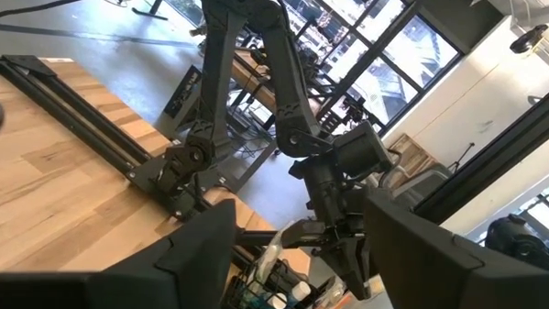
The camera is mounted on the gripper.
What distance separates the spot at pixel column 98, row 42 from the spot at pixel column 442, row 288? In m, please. Just about 3.169 metres.
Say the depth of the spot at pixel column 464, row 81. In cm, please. Approximately 365.4 centimetres.
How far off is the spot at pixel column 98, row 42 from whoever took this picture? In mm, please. I'd estimate 2611 millimetres.
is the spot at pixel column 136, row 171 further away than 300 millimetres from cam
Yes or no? Yes
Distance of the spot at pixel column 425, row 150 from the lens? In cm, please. I'd say 394.2 centimetres.
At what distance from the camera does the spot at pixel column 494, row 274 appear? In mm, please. Roughly 55 millimetres from the viewpoint.
